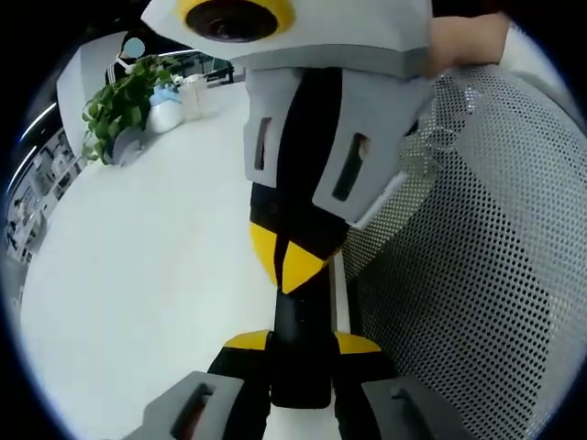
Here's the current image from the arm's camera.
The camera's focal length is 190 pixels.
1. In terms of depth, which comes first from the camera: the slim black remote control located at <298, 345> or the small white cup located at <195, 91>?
The slim black remote control.
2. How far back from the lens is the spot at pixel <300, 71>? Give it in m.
Approx. 0.062 m.
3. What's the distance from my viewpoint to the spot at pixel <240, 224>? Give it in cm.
Approx. 18.7 cm.
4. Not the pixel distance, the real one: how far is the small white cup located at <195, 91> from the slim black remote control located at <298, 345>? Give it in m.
Approx. 0.580 m.
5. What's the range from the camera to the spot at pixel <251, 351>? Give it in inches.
Approx. 3.1 in.
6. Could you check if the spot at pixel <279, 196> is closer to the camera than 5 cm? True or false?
False.
